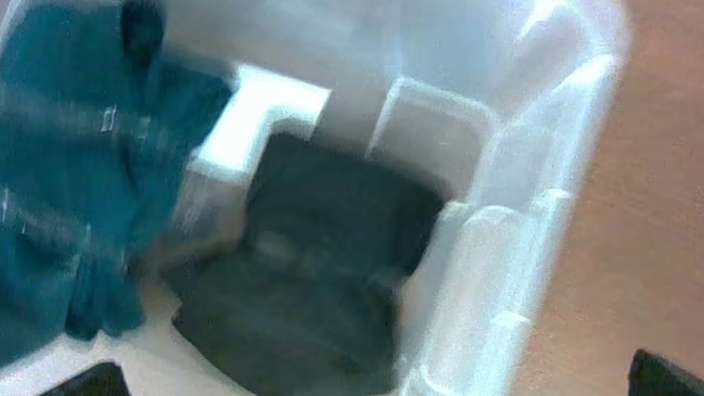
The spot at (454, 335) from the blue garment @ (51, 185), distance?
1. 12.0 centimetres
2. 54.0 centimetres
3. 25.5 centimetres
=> 3
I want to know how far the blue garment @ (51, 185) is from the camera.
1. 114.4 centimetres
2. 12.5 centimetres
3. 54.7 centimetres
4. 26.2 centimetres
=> 4
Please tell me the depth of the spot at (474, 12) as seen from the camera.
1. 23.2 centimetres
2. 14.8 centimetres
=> 1
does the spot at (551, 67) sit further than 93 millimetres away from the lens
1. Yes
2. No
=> 1
